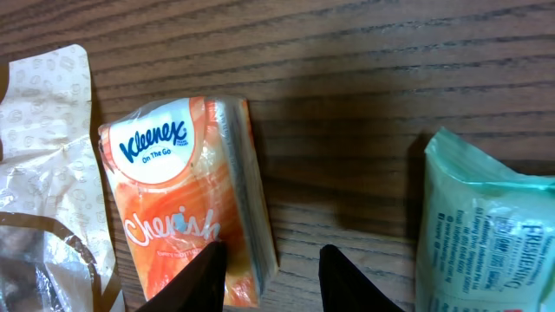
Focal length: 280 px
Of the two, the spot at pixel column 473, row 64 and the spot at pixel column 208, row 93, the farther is the spot at pixel column 208, row 93.
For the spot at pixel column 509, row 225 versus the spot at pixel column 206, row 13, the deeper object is the spot at pixel column 206, row 13.
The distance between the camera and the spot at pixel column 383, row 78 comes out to 0.096m.
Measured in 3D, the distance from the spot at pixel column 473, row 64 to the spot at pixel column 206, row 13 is 0.096m.
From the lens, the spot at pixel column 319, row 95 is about 0.103m away.
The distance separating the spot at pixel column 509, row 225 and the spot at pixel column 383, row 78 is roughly 0.056m.
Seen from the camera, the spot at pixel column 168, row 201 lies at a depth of 0.096m.
